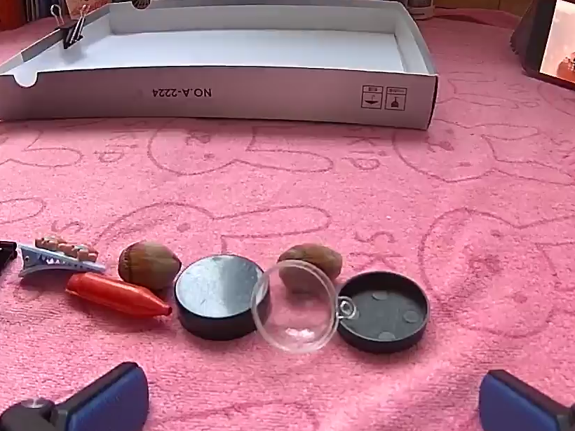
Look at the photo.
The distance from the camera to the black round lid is 178 mm.
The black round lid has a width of 32 mm.
